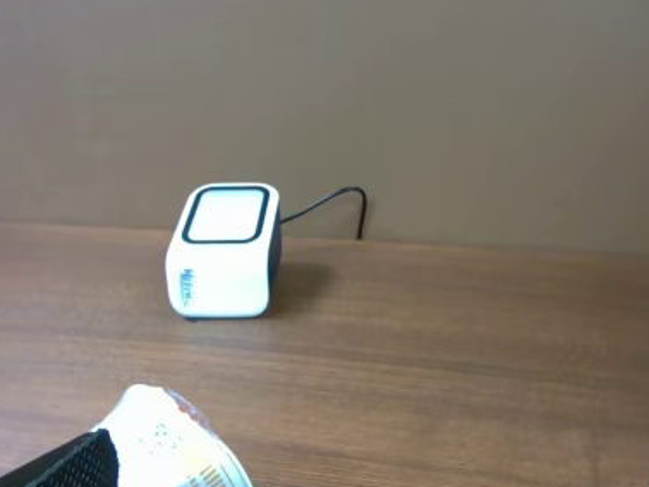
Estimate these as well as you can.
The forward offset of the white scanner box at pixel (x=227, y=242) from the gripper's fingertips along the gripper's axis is 376 mm.
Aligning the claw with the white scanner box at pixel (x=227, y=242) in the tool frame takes 140 mm to the left and 120 mm down.
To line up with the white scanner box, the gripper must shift left.
